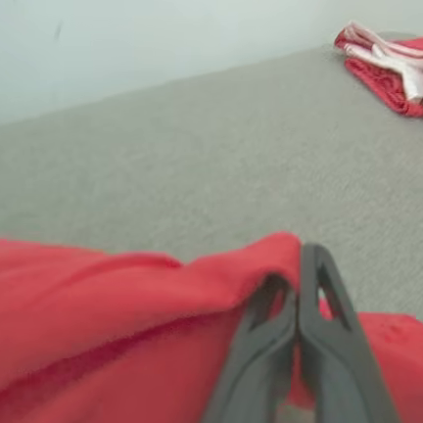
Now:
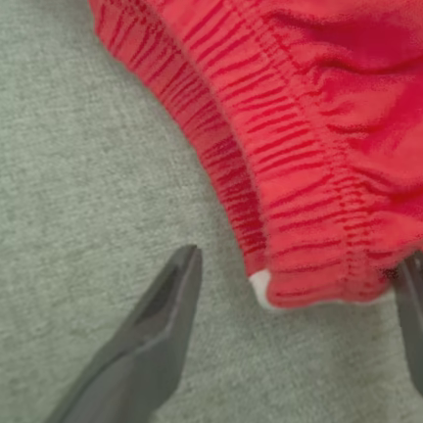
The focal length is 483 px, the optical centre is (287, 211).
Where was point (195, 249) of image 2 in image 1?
moved
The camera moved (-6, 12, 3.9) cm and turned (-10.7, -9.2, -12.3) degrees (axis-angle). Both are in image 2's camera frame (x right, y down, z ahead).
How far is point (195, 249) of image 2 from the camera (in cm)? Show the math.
Match in image 1: it moved, so can't triangulate
Depth by eye ~ 10.2 cm
